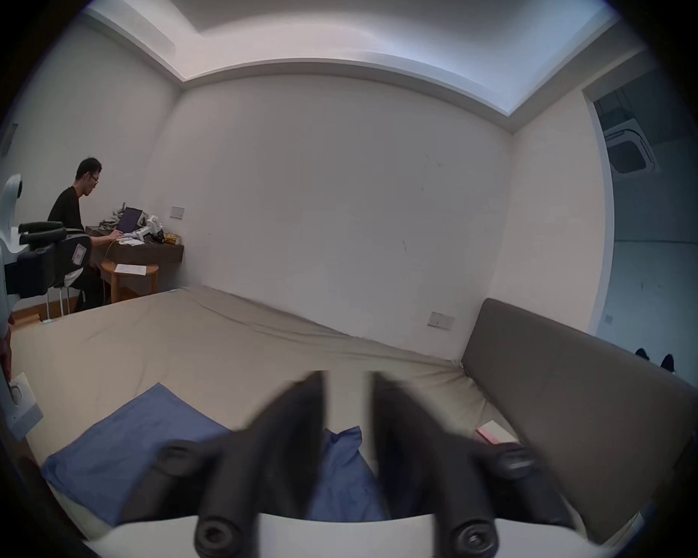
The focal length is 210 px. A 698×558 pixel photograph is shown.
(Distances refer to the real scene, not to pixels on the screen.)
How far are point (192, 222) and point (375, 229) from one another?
4.634 ft

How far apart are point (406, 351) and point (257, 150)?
5.780 ft

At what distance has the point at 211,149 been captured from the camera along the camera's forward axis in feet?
4.27

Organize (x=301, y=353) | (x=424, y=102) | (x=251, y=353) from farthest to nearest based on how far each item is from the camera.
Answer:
(x=424, y=102) > (x=301, y=353) > (x=251, y=353)

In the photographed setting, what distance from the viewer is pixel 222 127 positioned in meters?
1.28

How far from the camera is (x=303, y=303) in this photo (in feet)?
4.52

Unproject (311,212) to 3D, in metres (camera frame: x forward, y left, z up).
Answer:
(1.321, 0.239, 0.425)

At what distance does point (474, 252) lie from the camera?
128.6 cm

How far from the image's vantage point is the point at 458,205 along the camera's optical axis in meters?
1.26

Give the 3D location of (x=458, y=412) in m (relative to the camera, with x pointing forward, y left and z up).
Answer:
(0.740, -0.482, -0.584)

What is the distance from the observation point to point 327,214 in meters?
1.32

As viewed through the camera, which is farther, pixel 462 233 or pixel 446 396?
pixel 462 233

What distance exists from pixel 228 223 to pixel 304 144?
771 millimetres

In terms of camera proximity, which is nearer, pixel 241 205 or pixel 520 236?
pixel 520 236

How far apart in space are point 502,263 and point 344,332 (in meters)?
1.18

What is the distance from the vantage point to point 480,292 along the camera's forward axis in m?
1.31

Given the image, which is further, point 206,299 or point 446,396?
point 206,299

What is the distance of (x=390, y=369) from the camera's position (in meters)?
1.03

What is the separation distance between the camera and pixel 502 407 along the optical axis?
74.6 cm

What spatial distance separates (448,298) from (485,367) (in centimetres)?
50.6

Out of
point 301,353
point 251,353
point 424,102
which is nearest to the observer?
point 251,353

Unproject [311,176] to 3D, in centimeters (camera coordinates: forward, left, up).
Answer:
(129.8, 24.5, 67.5)

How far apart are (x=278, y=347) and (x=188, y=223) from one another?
129.8 cm
